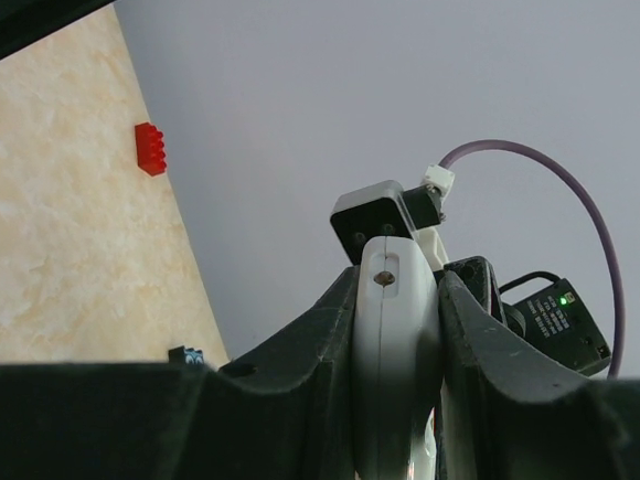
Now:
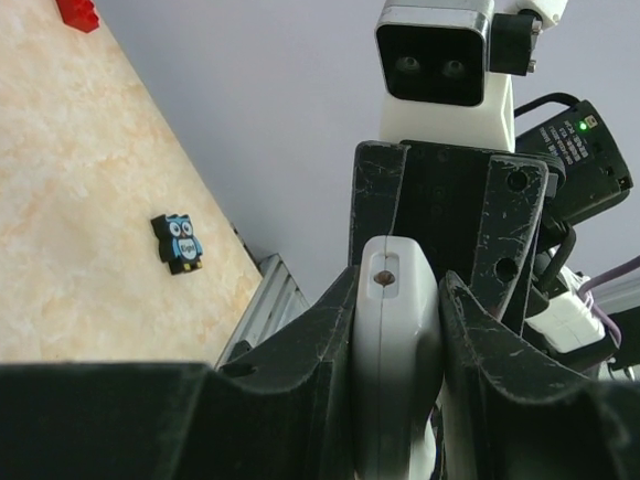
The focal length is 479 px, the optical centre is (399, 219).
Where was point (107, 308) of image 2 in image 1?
hidden
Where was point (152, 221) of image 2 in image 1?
[170, 351]
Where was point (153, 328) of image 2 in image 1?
hidden
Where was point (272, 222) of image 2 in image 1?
hidden
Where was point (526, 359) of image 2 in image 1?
on the gripper
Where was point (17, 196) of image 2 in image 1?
[70, 306]
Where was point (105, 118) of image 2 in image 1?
[151, 249]
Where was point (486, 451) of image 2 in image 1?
on the gripper
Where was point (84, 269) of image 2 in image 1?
hidden
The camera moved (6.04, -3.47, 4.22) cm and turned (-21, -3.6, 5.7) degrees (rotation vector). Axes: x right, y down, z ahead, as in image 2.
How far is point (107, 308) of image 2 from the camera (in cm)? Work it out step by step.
Same point in image 1: hidden, so can't triangulate
Estimated depth ≈ 44.6 cm
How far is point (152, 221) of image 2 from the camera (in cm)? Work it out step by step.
Same point in image 1: (170, 351)
Lens distortion: small
With the camera's turn undone = (170, 351) rotated by (21, 3.6, -5.7) degrees = (219, 190)
Shift in x = 219 - 152 = 67 px
Pixels from centre = 219 - 399 = -180 px
Depth = (focal length * move right - pixels from centre * move ahead) / shift = (479 * 6.04 - (-180) * 4.22) / 67 = (2893.16 - (-759.6)) / 67 = 3652.76 / 67 = 54.5 cm
